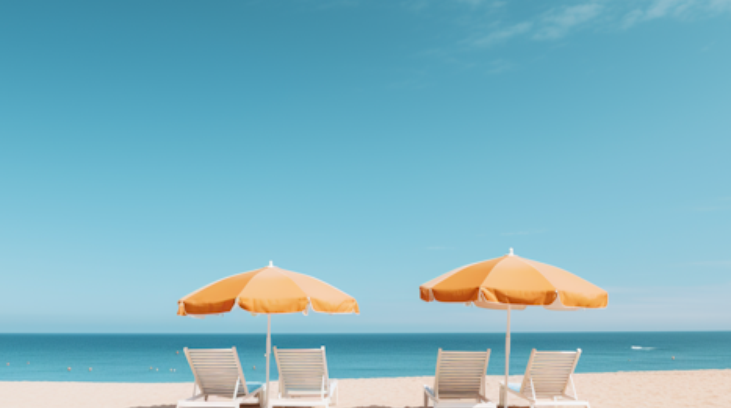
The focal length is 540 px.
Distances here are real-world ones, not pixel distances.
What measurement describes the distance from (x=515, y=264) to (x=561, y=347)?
7696 centimetres

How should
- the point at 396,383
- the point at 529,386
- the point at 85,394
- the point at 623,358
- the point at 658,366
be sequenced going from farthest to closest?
the point at 623,358
the point at 658,366
the point at 396,383
the point at 85,394
the point at 529,386

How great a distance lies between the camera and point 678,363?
41524mm

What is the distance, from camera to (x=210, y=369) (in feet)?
21.7

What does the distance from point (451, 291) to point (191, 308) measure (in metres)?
3.04

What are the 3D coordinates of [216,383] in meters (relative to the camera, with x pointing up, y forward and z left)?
(-2.26, 6.70, 1.85)

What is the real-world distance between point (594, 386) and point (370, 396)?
171 inches

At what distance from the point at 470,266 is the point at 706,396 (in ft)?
16.5

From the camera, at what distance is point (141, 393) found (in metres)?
9.62

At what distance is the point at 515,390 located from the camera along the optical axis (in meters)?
6.68

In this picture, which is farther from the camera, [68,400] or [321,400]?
[68,400]

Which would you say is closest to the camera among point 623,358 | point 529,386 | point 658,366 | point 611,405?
point 529,386

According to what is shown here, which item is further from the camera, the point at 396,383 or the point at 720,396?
the point at 396,383

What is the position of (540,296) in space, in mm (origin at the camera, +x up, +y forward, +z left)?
(-1002, 5763, -1879)

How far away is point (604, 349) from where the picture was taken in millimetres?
65249

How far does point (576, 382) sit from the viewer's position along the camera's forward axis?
35.5 ft

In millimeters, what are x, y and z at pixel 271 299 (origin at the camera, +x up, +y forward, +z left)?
(-1106, 6165, 1073)

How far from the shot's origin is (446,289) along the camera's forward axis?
239 inches

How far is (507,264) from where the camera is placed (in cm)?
632

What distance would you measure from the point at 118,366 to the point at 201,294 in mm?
42300

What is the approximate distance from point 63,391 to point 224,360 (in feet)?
17.1

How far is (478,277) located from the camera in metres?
6.12
